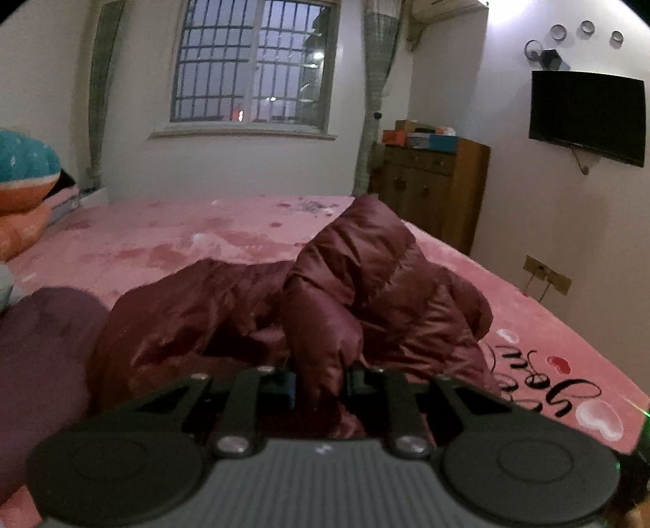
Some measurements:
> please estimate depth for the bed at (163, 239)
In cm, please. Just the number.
77.7
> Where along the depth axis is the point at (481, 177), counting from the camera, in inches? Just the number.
62.6
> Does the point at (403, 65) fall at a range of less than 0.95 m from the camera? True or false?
False
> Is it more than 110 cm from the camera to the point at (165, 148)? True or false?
True
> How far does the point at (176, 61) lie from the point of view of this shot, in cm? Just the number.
165.7
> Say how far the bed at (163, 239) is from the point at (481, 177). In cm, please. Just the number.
172.6
